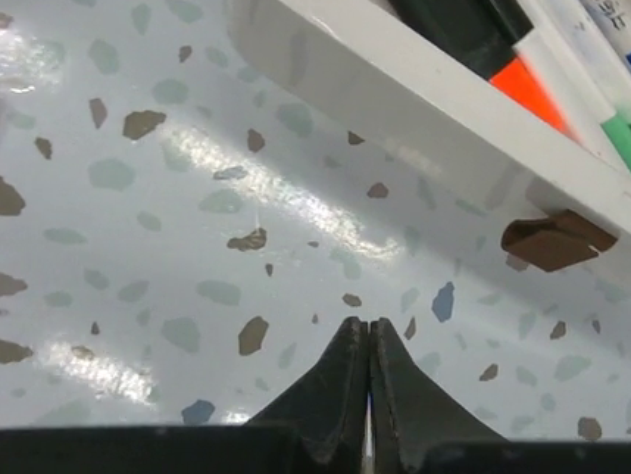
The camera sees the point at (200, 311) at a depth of 286mm.
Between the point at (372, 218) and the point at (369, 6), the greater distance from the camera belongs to the point at (372, 218).
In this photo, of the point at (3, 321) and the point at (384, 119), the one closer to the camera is the point at (384, 119).
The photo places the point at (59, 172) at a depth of 275mm.
